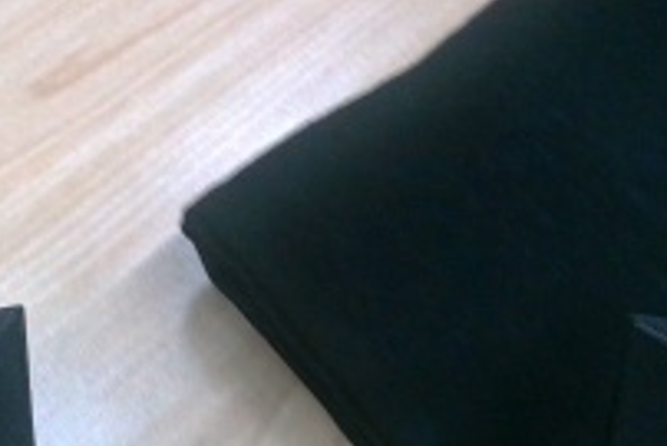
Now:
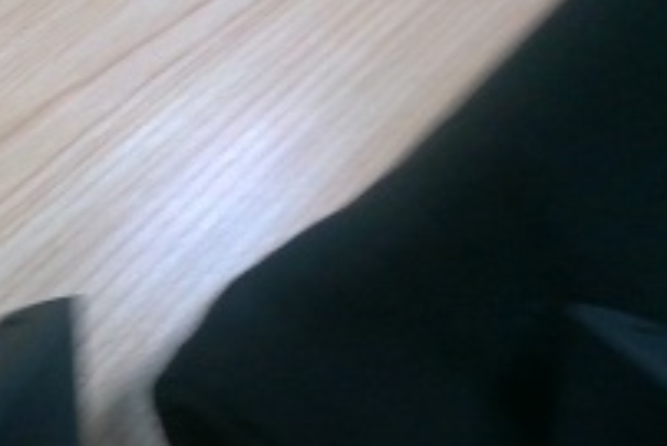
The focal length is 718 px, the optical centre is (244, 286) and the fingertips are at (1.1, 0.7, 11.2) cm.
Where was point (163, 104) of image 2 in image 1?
[221, 41]
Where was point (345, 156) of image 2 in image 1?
[357, 85]
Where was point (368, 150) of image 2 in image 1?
[376, 80]
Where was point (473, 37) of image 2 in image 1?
out of view
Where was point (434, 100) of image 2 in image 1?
[431, 40]
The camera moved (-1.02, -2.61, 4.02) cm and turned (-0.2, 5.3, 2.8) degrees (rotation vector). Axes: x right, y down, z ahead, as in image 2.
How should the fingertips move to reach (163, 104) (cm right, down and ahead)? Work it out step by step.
Match in image 1: (221, 41)
Lens distortion: small
Corrected for the turn = (221, 41) rotated by (0.2, -5.3, -2.8) degrees = (142, 39)
Disparity in y = 39 - 104 = -65 px
Pixels from centre = 39 - 286 = -247 px
Depth = (focal length · move down - pixels from centre · move ahead) / disparity = (718 · (-2.61) - (-247) · 4.02) / (-65) = (-1873.98 - (-992.94)) / (-65) = -881.04 / (-65) = 13.6 cm
Right of the camera = (x - centre x) · depth / focal length = (163 - 244) · 13.6 / 718 = -1.5 cm
Down from the camera = (y - centre y) · depth / focal length = (104 - 286) · 13.6 / 718 = -3.4 cm
Offset = (right, down, depth) - fingertips = (-1.5, -3.4, 13.6) - (1.1, 0.7, 11.2) = (-2.6, -4.1, 2.4) cm
Would closing now pinch that exact spot? no
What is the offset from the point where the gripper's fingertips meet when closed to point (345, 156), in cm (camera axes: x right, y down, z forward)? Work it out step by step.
Match in image 1: (357, 85)
Lens distortion: small
Corrected for the turn = (357, 85) rotated by (0.2, -5.3, -2.8) degrees = (280, 81)
Disparity in y = 81 - 156 = -75 px
Pixels from centre = 81 - 286 = -205 px
Depth = (focal length · move down - pixels from centre · move ahead) / disparity = (718 · (-2.61) - (-205) · 4.02) / (-75) = (-1873.98 - (-824.1)) / (-75) = -1049.88 / (-75) = 14.0 cm
Right of the camera = (x - centre x) · depth / focal length = (345 - 244) · 14.0 / 718 = 2.0 cm
Down from the camera = (y - centre y) · depth / focal length = (156 - 286) · 14.0 / 718 = -2.5 cm
Offset = (right, down, depth) - fingertips = (2.0, -2.5, 14.0) - (1.1, 0.7, 11.2) = (0.9, -3.2, 2.8) cm
Would closing now pinch that exact spot? no
